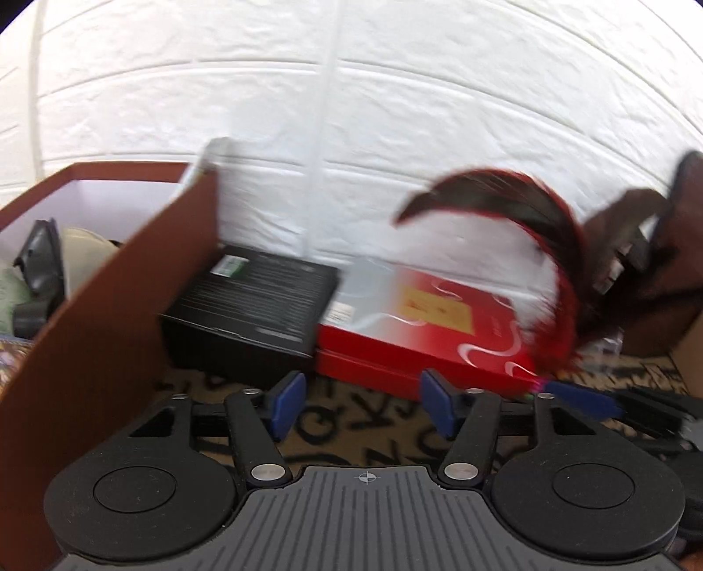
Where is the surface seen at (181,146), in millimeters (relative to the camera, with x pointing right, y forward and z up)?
(-144, 209, 119)

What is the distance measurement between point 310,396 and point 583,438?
0.171m

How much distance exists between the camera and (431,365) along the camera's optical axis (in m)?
0.185

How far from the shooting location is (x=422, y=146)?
8.25 inches

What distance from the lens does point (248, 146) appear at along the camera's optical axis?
0.212 meters

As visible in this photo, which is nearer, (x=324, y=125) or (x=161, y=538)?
(x=161, y=538)

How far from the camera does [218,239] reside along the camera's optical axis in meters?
0.253

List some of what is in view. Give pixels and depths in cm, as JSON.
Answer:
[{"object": "letter-patterned mat", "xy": [352, 428], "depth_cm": 19.3}]

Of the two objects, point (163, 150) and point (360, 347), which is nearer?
point (360, 347)

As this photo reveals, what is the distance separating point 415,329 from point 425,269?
90 millimetres

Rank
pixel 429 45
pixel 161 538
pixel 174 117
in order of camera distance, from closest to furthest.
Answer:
1. pixel 161 538
2. pixel 429 45
3. pixel 174 117

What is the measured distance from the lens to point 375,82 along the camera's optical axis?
7.22 inches

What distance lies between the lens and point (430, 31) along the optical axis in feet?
0.518

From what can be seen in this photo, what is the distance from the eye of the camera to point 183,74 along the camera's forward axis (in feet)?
0.569

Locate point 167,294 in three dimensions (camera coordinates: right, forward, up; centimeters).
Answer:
(-12.3, 17.9, 0.2)

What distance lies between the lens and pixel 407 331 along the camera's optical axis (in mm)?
191

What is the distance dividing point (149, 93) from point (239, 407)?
0.251 meters

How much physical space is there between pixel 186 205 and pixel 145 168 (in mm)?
88
